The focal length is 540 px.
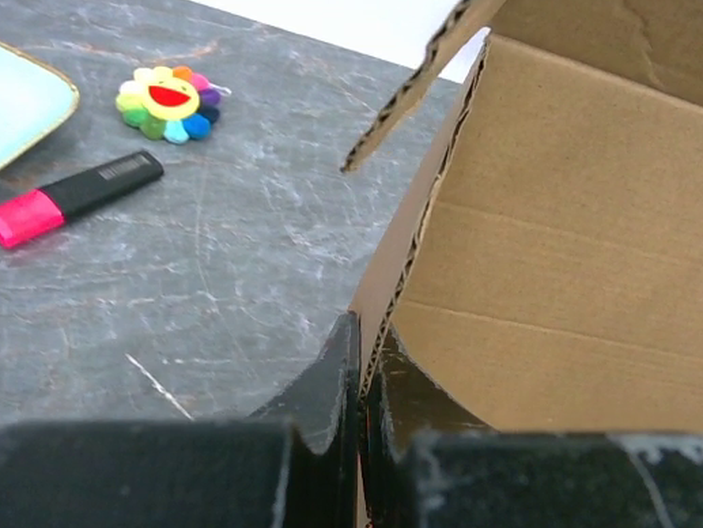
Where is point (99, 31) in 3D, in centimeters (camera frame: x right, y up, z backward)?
(-20.5, 18.9, -43.8)

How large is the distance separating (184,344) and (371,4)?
39.8 cm

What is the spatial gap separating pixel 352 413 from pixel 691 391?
174 mm

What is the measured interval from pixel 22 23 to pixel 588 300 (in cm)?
45.6

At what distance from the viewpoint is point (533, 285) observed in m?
0.162

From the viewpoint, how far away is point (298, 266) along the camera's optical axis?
35.5 centimetres

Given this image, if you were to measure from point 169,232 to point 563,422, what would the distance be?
0.830ft

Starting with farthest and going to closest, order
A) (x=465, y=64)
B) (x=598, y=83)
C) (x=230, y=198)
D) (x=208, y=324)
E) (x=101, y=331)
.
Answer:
(x=465, y=64), (x=230, y=198), (x=208, y=324), (x=101, y=331), (x=598, y=83)

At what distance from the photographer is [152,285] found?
1.031 feet

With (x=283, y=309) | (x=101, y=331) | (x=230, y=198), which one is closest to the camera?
(x=101, y=331)

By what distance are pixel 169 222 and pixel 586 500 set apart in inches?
13.44

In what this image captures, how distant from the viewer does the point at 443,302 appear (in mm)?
164

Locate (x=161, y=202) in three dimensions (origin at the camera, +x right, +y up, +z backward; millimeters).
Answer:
(-124, 40, -352)

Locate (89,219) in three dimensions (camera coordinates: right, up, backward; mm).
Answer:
(-159, 27, -328)

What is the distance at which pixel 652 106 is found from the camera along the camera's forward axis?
0.415 feet

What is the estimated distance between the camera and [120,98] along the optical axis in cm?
38.0

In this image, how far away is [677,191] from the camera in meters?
0.144

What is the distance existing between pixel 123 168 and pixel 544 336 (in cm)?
28.1

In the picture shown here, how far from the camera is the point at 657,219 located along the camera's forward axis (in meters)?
0.150

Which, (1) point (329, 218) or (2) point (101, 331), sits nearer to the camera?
(2) point (101, 331)

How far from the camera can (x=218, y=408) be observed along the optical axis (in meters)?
0.282

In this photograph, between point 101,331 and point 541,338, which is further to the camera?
point 101,331
